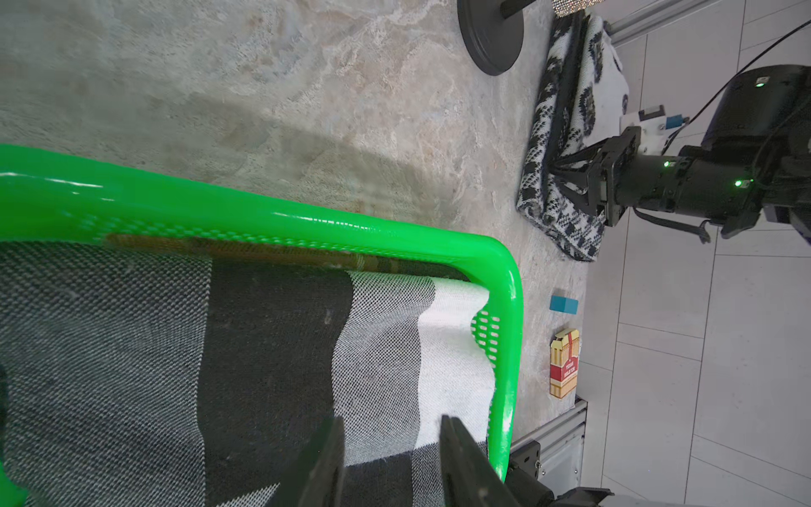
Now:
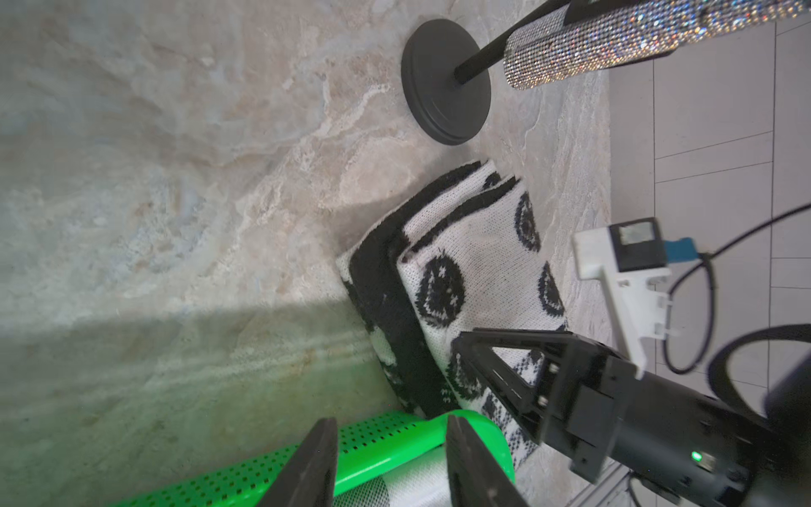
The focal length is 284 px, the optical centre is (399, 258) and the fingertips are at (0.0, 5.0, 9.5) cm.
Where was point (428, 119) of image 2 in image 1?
[476, 41]
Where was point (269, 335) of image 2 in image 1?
[332, 174]
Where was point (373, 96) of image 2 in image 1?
[434, 5]
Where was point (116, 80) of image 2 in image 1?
out of view
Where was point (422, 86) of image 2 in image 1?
[475, 10]
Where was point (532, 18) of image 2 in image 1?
out of view
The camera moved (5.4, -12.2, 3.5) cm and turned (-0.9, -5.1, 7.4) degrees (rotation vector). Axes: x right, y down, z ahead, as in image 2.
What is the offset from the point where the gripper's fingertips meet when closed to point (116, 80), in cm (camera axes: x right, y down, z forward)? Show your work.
In image 1: out of view, so can't triangulate
Estimated depth: about 16.9 cm
Right of the camera: about -16.9 cm
Down from the camera: about -10.0 cm
Offset = (right, down, depth) - fingertips = (-16.9, -10.0, 16.9) - (0.0, 5.0, 9.5) = (-16.9, -15.0, 7.4) cm
Between the fingers? no
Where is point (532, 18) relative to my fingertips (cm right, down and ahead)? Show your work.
In image 1: out of view, so can't triangulate
Estimated depth: about 20.8 cm
Right of the camera: about 9.8 cm
Down from the camera: about -16.5 cm
Offset = (right, down, depth) - fingertips = (9.8, -16.5, 20.8) - (0.0, 5.0, 9.5) = (9.8, -21.5, 11.3) cm
Between the fingers? no
